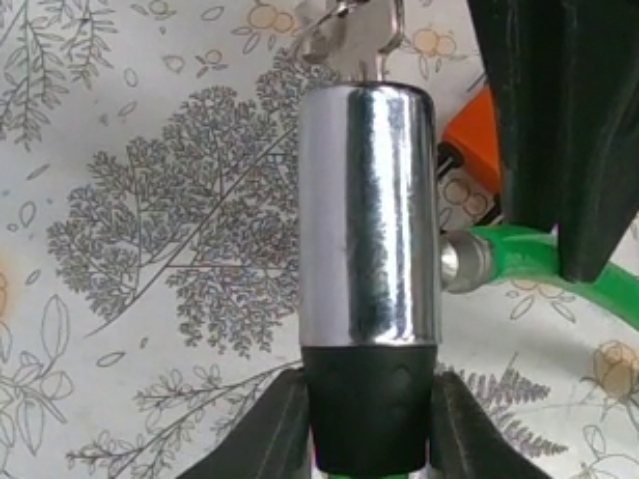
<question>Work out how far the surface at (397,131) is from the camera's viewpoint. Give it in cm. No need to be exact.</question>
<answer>13 centimeters</answer>
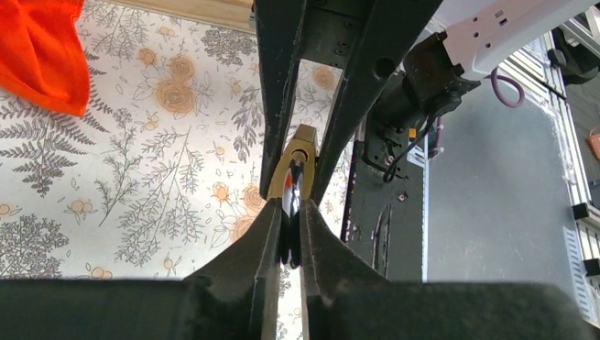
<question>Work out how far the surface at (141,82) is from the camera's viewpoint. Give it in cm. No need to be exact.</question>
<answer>42 centimeters</answer>
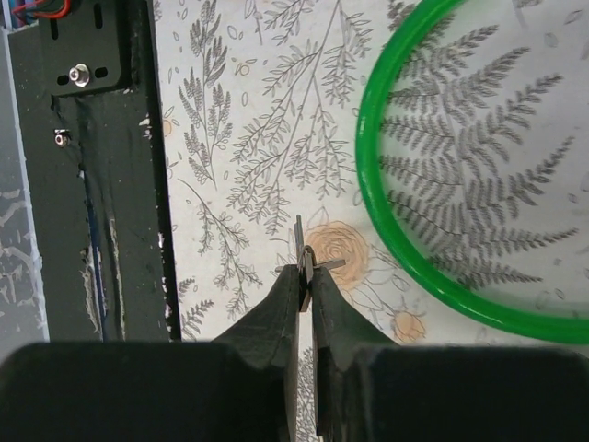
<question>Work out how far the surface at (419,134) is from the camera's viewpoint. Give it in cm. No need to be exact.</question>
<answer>20 centimeters</answer>
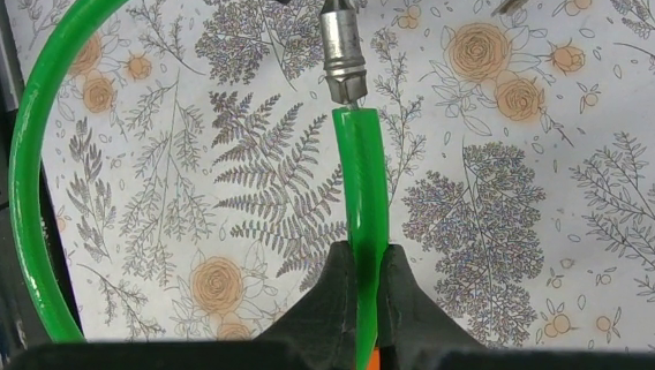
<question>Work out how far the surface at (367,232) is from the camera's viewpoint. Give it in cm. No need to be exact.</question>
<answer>14 centimeters</answer>
